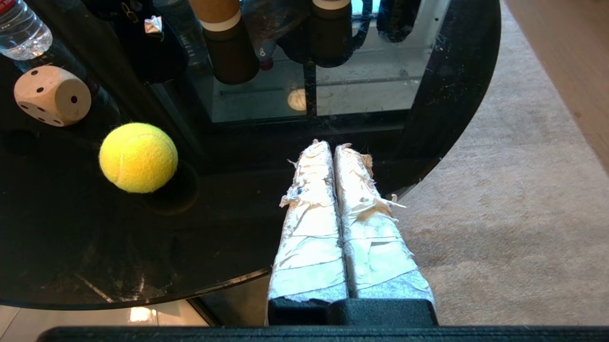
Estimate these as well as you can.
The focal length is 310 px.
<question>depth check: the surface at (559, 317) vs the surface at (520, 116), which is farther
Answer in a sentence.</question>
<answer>Depth comparison of the surface at (559, 317) and the surface at (520, 116): the farther is the surface at (520, 116).</answer>
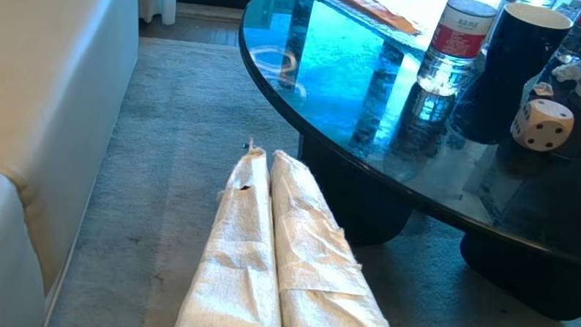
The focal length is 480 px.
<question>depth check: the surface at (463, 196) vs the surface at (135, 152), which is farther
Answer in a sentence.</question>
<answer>Depth comparison of the surface at (463, 196) and the surface at (135, 152): the farther is the surface at (135, 152).</answer>
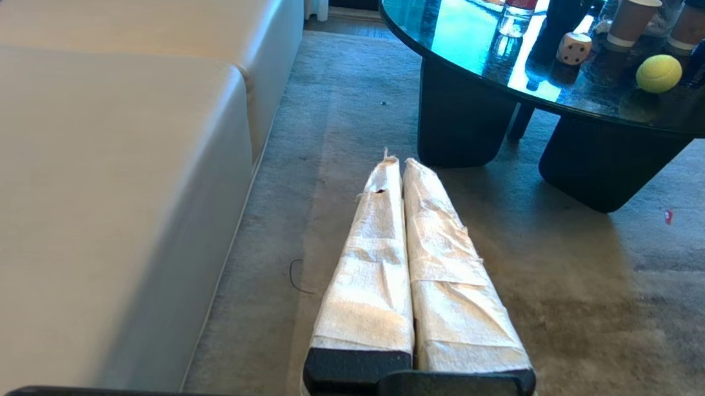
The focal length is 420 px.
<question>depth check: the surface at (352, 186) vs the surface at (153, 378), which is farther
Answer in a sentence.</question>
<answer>Depth comparison of the surface at (352, 186) and the surface at (153, 378): the farther is the surface at (352, 186).</answer>
